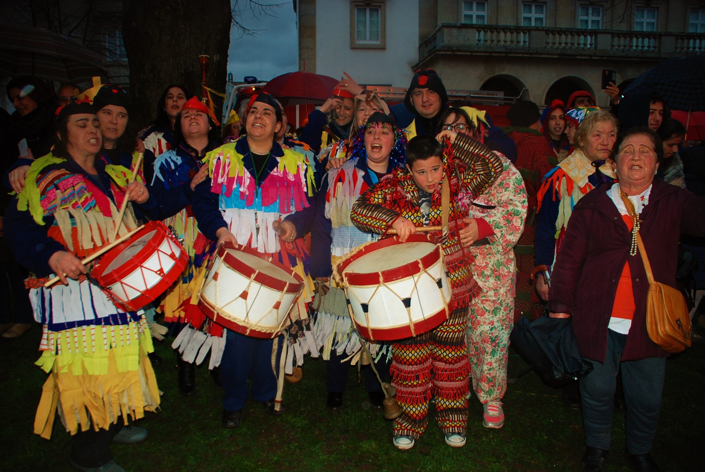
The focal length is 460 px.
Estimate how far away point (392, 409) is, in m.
2.91
